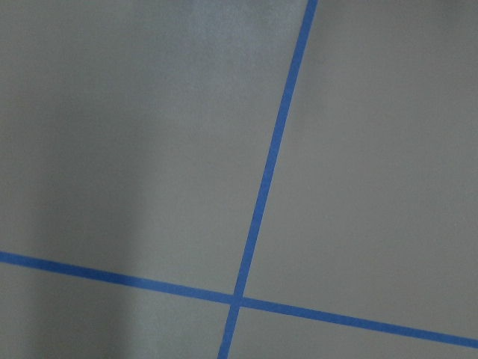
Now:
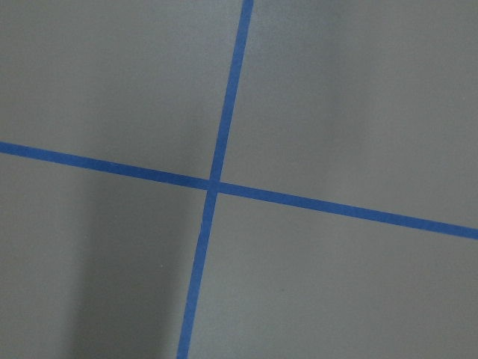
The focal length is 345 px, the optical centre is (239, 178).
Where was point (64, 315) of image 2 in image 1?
out of view
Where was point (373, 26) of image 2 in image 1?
[386, 159]
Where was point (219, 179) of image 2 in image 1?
[242, 295]
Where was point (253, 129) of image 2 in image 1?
[275, 249]
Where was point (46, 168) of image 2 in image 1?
[76, 284]
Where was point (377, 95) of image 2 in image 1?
[385, 221]
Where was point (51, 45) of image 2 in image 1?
[85, 162]
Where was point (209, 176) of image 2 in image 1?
[233, 292]
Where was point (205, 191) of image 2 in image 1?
[228, 306]
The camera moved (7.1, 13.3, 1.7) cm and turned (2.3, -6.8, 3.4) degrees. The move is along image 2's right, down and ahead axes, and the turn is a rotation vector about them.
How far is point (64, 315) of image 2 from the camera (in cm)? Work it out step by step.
In image 1: out of view, so can't triangulate
Depth ≈ 32.4 cm
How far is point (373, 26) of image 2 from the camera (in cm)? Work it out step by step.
In image 1: (386, 159)
Lens distortion: small
With the camera's turn undone = (386, 159) rotated by (-2.3, 6.8, -3.4) degrees = (436, 162)
Parallax in y = 162 − 26 = 136 px
Pixels from centre = 162 − 178 = -16 px
Depth = (focal length × move down − pixels from centre × move ahead) ÷ parallax = (345 × 13.3 − (-16) × 1.7) ÷ 136 = (4588.5 − (-27.2)) ÷ 136 = 4615.7 ÷ 136 = 33.9 cm
